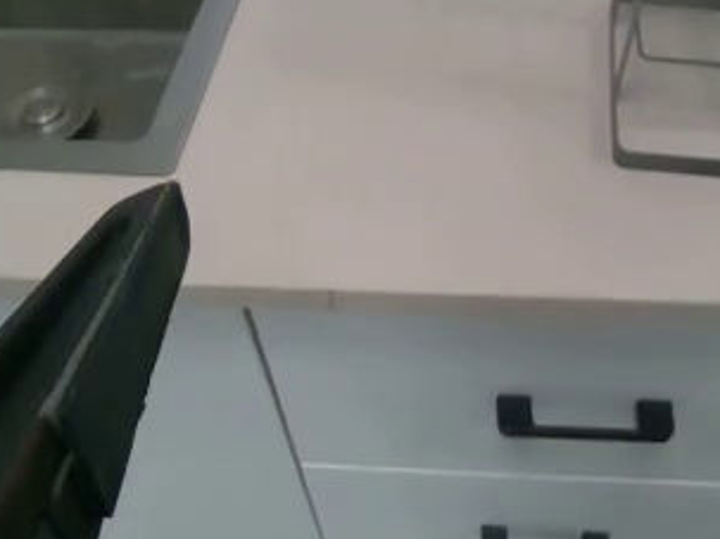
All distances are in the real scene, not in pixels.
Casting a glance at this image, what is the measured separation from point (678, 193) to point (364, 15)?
235 millimetres

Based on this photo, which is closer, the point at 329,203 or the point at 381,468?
the point at 329,203

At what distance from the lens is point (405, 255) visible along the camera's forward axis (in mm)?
382

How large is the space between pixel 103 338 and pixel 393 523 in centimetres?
60.2

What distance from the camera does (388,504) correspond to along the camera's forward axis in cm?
62.3

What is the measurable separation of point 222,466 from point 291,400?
13.3 cm

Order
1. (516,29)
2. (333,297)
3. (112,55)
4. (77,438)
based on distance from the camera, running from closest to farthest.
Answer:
1. (77,438)
2. (333,297)
3. (516,29)
4. (112,55)

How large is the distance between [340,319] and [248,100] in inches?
5.85

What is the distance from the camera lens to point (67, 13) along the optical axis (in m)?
0.780

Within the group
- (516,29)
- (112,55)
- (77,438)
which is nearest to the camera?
(77,438)

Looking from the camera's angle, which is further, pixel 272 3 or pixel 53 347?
pixel 272 3

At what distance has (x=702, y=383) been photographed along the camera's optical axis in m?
0.422

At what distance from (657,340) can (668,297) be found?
3.8 centimetres

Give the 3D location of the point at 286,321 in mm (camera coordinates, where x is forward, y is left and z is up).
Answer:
(401, 37, -27)

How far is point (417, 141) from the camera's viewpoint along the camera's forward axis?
0.428m

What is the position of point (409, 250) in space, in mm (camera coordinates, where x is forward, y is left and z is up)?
(382, -25, 10)

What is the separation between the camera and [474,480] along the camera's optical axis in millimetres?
566

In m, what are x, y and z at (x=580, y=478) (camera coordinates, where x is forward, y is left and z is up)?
(0.550, -0.160, -0.151)

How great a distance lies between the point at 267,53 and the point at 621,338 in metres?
0.273

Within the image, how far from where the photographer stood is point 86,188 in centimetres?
42.0

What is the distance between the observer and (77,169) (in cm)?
42.7

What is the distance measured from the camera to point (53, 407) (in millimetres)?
87
